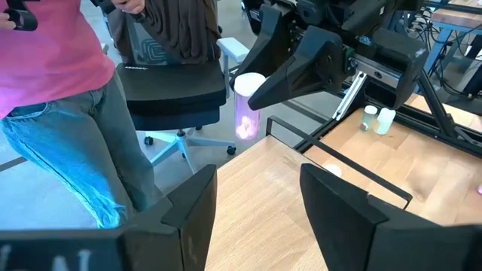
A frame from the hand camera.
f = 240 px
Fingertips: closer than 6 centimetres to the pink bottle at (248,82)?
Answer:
no
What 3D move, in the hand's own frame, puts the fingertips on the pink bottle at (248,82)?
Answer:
left: 0.3 centimetres, up: 2.5 centimetres and forward: 10.8 centimetres
